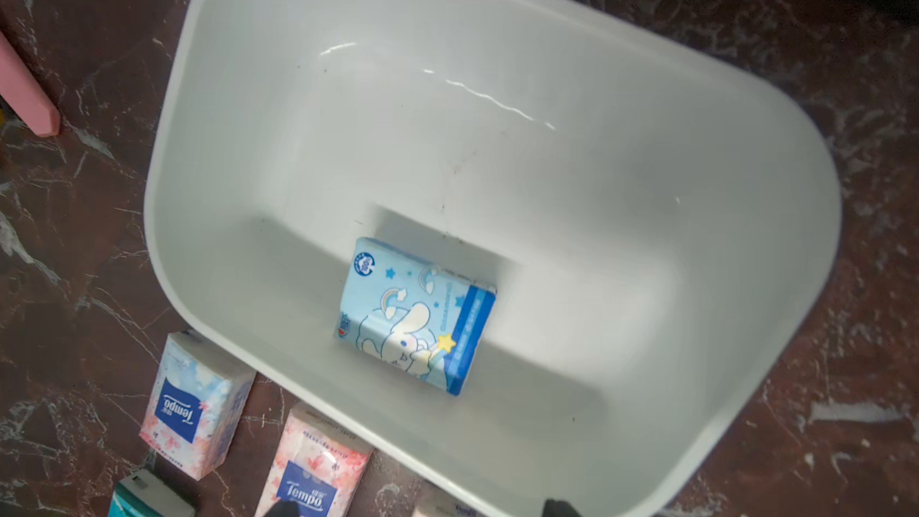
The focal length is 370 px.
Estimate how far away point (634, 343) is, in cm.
18.3
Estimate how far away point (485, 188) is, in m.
0.189
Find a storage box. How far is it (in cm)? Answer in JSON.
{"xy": [300, 128], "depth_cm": 20.9}
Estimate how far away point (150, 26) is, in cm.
22.7
